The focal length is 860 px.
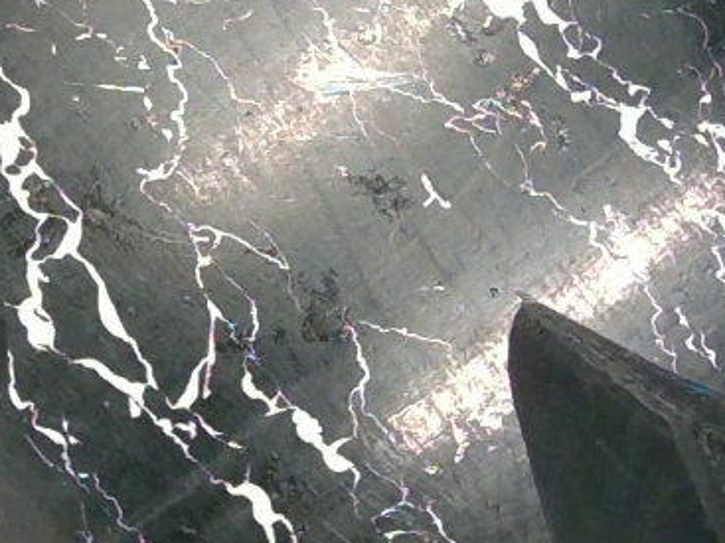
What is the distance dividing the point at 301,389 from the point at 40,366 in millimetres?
101

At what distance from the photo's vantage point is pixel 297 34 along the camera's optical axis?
1.080ft

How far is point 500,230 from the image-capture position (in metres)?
0.336

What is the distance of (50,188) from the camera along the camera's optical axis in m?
0.320

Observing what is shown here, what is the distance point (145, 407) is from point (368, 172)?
0.124 meters

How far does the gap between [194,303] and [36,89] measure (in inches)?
4.11

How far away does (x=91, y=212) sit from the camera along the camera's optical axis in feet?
1.055

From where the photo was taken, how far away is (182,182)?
0.325 meters

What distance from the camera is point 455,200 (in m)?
0.334

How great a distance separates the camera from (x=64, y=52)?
321 mm

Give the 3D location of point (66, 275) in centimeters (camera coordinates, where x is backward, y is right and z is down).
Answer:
(-32.1, -11.5, 0.2)

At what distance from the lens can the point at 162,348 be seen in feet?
1.063

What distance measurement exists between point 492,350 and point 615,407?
0.227 meters

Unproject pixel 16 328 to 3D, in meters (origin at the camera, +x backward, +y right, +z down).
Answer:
(-0.319, -0.134, 0.022)

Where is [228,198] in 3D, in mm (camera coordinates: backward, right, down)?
(-326, -53, -28)

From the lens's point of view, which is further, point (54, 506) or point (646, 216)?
point (646, 216)

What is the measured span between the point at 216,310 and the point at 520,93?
0.145 metres

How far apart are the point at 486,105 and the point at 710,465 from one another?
0.857ft

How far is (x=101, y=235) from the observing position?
32.2cm

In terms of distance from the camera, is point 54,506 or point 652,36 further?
point 652,36
